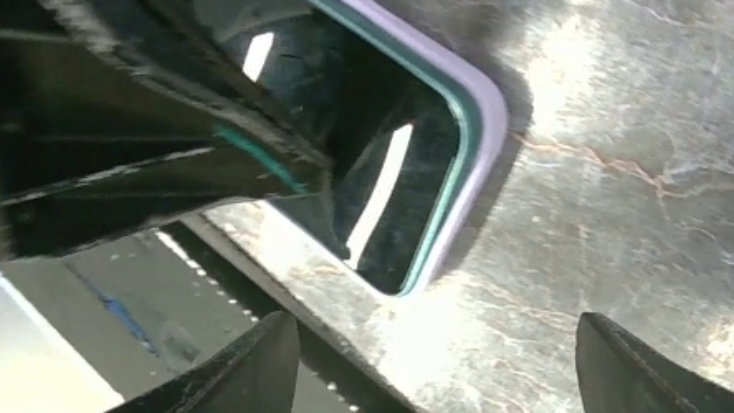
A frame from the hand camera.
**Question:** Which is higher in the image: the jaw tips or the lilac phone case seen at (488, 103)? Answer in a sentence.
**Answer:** In the image, the lilac phone case seen at (488, 103) appears higher than the jaw tips.

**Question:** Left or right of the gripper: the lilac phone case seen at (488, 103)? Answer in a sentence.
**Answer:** The lateral correction needed for the lilac phone case seen at (488, 103) is to the right.

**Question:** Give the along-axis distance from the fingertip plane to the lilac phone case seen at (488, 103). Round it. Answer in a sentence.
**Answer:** Counting only the direction the gripper points, the lilac phone case seen at (488, 103) is ahead of the jaw tips by 5cm.

